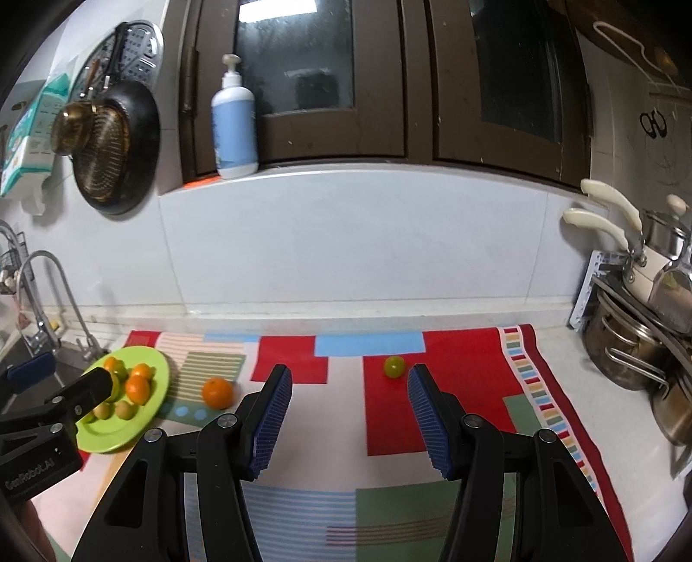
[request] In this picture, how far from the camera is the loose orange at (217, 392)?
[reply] 27.4 centimeters from the camera.
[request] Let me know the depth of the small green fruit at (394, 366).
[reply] 32.4 centimeters from the camera.
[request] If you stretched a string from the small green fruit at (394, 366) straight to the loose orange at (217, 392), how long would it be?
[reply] Best guess: 21.9 centimeters.
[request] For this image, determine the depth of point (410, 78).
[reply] The depth is 28.6 centimeters.
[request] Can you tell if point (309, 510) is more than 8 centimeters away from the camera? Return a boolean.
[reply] True
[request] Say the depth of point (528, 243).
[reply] Around 34.2 centimeters.
